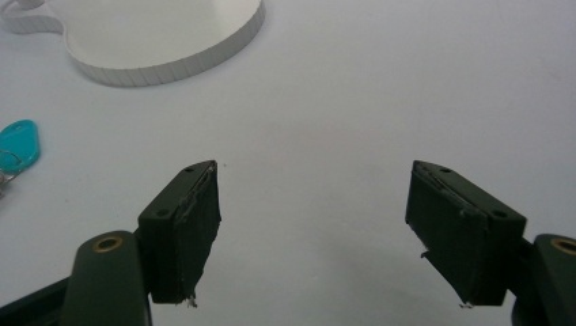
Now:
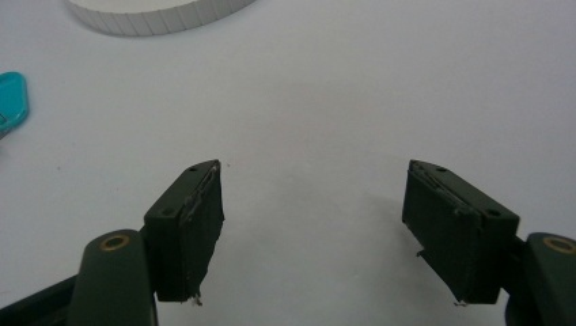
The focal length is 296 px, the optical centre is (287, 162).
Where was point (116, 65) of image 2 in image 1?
[116, 112]
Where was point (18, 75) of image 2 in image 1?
[30, 122]
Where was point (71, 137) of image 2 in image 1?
[77, 174]
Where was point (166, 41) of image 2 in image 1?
[159, 90]
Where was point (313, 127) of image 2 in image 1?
[282, 158]
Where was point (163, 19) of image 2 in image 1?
[157, 73]
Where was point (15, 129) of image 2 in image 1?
[28, 169]
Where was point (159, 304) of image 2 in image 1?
[153, 306]
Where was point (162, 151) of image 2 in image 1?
[156, 182]
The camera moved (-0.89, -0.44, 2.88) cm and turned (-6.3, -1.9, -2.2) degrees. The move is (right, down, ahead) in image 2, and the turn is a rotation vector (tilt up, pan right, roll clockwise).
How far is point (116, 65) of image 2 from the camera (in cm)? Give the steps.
Same point in image 1: (116, 112)
Lens distortion: small
Corrected for the turn = (116, 112) rotated by (6.3, 1.9, 2.2) degrees = (127, 73)
Shift in x = 127 - 116 = 11 px
Pixels from centre = 127 - 287 = -160 px
Depth = (focal length * move right - pixels from centre * move ahead) / shift = (296 * (-0.89) - (-160) * 2.88) / 11 = (-263.44 - (-460.8)) / 11 = 197.36 / 11 = 17.9 cm
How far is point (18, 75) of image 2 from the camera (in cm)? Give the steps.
Same point in image 1: (30, 122)
Lens distortion: small
Corrected for the turn = (30, 122) rotated by (6.3, 1.9, 2.2) degrees = (44, 80)
Shift in x = 44 - 18 = 26 px
Pixels from centre = 44 - 287 = -243 px
Depth = (focal length * move right - pixels from centre * move ahead) / shift = (296 * (-0.89) - (-243) * 2.88) / 26 = (-263.44 - (-699.84)) / 26 = 436.4 / 26 = 16.8 cm
